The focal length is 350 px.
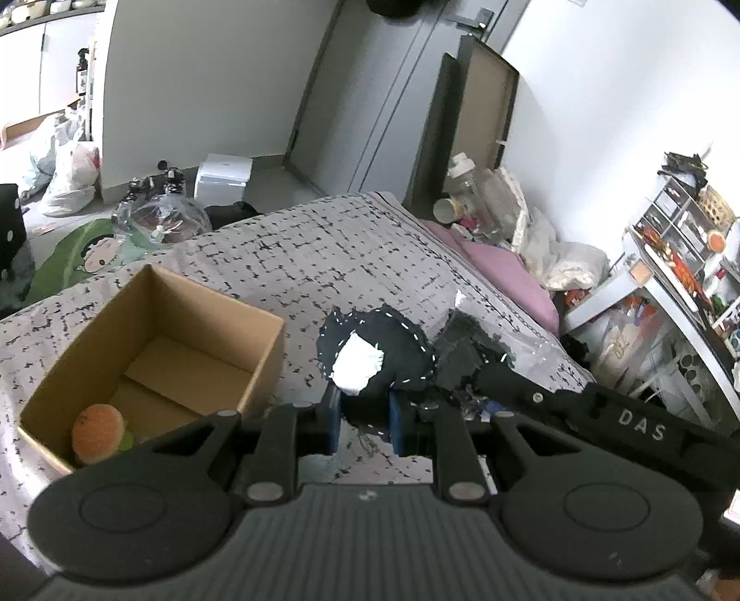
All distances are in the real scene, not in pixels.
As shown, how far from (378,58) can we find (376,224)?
939 millimetres

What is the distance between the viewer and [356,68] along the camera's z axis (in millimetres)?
1148

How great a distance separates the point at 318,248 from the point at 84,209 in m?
1.132

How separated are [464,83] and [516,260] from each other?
41.3 cm

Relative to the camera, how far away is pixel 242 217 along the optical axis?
1.122 m

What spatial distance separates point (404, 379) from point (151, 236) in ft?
3.586

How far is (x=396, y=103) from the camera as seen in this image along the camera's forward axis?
3.653 feet

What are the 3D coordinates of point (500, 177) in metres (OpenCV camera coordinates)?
(0.301, -0.297, 0.694)

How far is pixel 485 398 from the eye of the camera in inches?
6.70

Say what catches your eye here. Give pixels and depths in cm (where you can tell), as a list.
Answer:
- fuzzy orange toy (98,432): 20.9 cm
- patterned bedspread (324,259): 50.1 cm
- dark stitched fabric pouch (377,354): 12.5 cm
- cardboard box (259,365)

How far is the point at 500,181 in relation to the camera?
2.301 feet

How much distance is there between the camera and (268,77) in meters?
1.159

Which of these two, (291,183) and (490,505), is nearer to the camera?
(490,505)

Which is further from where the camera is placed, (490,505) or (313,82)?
(313,82)

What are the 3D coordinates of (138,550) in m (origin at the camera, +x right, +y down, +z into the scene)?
(-0.037, 0.039, 0.036)

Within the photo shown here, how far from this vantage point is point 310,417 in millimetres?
99

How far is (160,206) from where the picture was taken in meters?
0.939
